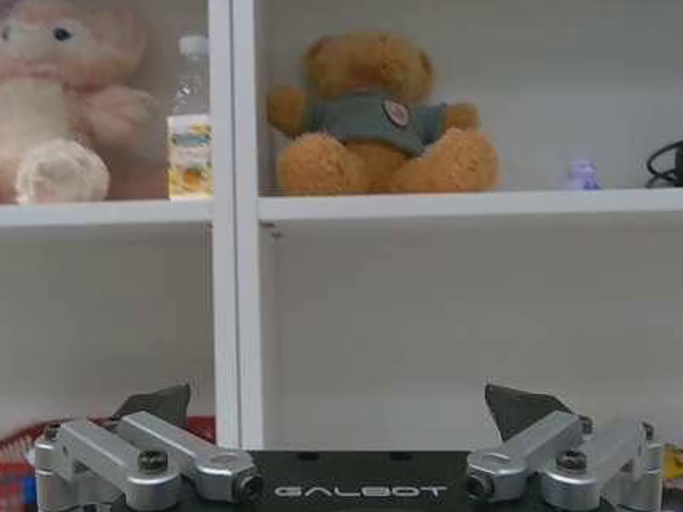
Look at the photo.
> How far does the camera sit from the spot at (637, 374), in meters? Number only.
0.77
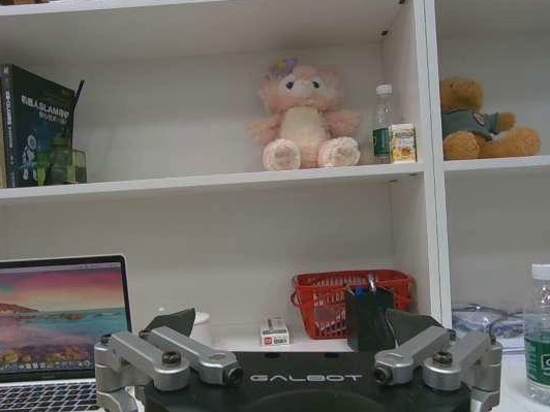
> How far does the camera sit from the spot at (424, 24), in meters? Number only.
0.77
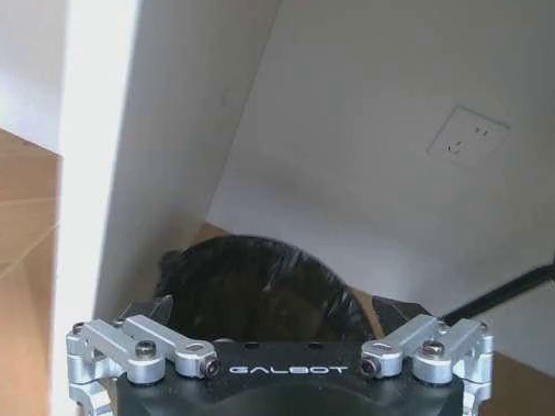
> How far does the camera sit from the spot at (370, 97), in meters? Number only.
0.65
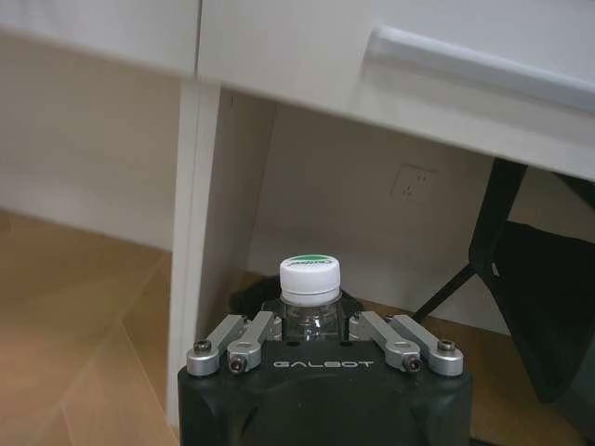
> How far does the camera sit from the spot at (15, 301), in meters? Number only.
0.81
